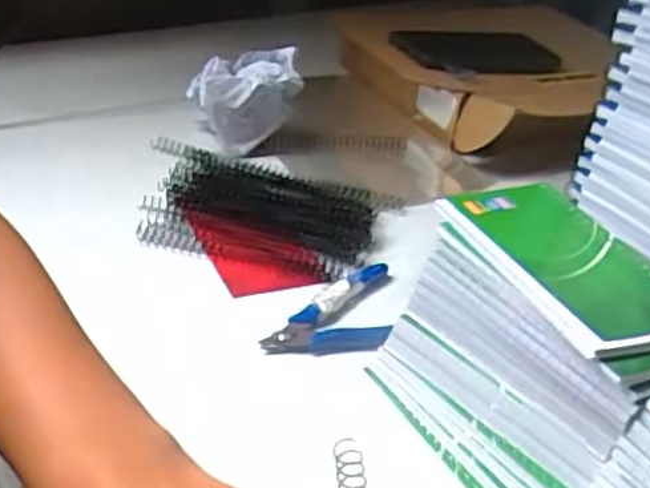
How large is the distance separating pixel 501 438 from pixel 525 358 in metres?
0.050

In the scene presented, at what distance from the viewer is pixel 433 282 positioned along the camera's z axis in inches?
17.76

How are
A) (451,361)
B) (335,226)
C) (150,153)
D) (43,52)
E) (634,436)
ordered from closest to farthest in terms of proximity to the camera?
(634,436) → (451,361) → (335,226) → (150,153) → (43,52)

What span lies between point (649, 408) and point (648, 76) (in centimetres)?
18.7

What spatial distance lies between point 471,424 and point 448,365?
3.4 centimetres

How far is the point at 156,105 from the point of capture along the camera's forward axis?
72.9 cm

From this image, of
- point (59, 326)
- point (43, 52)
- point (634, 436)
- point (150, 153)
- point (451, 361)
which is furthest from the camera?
point (43, 52)

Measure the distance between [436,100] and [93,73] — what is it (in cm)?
35.6

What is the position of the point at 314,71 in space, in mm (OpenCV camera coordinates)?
(-13, -206, 902)

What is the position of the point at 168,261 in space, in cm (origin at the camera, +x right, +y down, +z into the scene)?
(-11.6, 1.3, 55.8)

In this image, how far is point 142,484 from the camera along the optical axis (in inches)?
9.24

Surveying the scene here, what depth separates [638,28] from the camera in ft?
1.431

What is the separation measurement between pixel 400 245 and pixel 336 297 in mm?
100

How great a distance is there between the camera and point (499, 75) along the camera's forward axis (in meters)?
0.783

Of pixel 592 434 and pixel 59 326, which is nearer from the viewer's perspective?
pixel 59 326

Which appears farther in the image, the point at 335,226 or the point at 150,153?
the point at 150,153

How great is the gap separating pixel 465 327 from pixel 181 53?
1.850ft

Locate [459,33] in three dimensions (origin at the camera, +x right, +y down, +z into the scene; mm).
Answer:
(148, -235, 860)

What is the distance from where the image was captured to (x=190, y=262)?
55.6 cm

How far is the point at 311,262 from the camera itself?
565 mm

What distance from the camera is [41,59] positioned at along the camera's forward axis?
776 millimetres

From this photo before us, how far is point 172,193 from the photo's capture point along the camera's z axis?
0.593 metres
